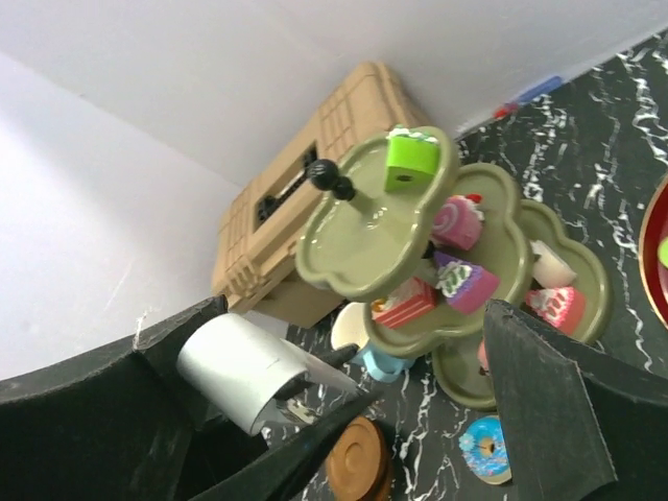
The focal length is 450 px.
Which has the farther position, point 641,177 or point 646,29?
point 646,29

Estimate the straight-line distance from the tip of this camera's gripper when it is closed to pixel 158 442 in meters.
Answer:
0.068

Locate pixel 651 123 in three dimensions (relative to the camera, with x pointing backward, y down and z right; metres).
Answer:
(-0.516, -0.156, 0.389)

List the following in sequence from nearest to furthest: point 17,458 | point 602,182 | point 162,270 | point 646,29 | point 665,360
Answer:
point 17,458, point 665,360, point 602,182, point 646,29, point 162,270

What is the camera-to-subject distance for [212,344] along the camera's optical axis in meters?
0.123

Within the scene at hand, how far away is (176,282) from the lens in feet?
2.948

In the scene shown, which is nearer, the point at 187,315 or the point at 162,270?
the point at 187,315

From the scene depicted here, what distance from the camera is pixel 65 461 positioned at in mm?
75

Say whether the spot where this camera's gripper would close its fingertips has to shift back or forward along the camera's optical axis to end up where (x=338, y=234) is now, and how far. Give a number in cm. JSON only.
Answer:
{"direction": "forward", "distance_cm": 33.2}

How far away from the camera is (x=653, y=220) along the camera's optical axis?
17.61 inches

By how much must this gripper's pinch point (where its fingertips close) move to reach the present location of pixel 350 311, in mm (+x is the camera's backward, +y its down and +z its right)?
(-485, 66, 18)

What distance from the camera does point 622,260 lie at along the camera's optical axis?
1.559 ft

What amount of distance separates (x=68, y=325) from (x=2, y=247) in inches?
5.94

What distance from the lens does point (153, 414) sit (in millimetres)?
103

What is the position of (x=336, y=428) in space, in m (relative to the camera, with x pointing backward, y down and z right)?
(-0.222, 0.088, 0.002)

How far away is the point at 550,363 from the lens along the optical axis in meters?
0.089

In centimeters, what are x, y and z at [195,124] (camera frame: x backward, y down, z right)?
(-92.9, -25.0, -27.2)

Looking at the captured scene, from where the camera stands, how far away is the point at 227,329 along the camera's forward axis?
5.00 inches

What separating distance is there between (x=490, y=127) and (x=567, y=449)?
2.413 ft

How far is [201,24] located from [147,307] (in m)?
0.493

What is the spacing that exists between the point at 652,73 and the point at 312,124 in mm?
490

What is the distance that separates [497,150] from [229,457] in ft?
2.063

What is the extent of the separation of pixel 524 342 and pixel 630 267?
45.5 cm

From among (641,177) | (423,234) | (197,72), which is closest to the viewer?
(423,234)

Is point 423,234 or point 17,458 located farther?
point 423,234

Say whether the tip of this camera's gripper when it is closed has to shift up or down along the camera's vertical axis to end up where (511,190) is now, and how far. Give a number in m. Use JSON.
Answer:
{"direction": "up", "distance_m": 0.082}

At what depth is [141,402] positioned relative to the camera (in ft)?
0.321
